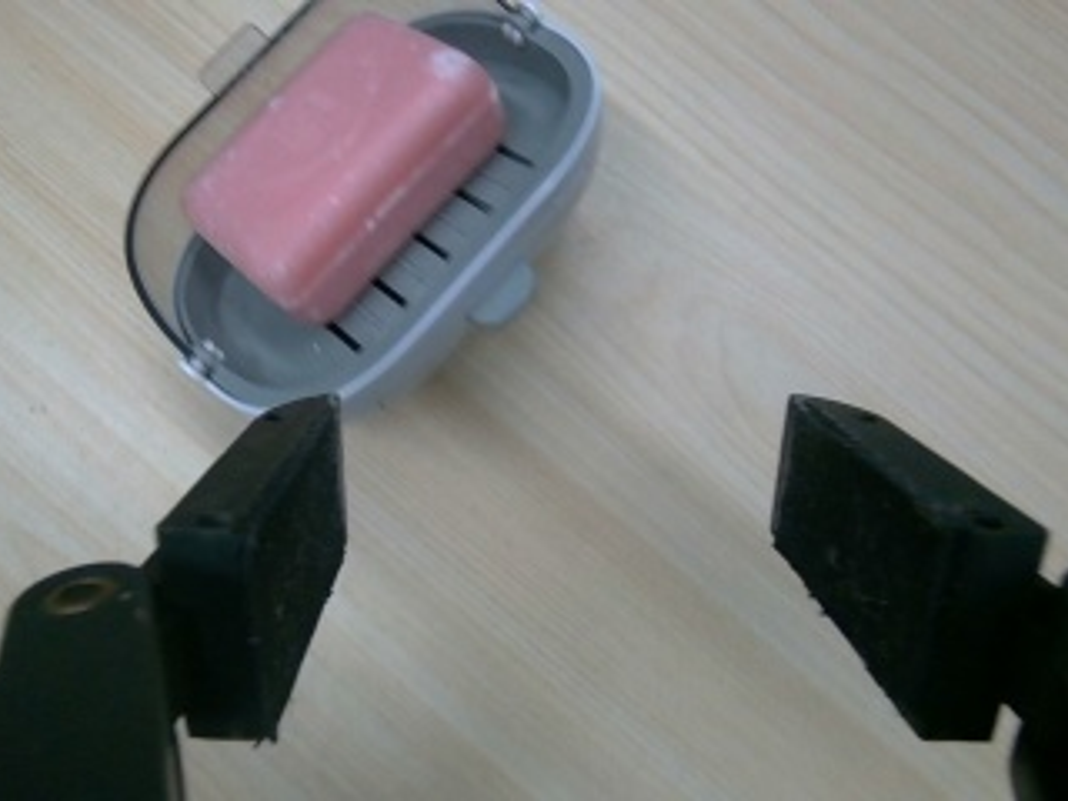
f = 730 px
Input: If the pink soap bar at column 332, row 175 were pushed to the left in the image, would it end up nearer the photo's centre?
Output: no
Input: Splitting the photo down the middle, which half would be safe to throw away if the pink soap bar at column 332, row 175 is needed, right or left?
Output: right
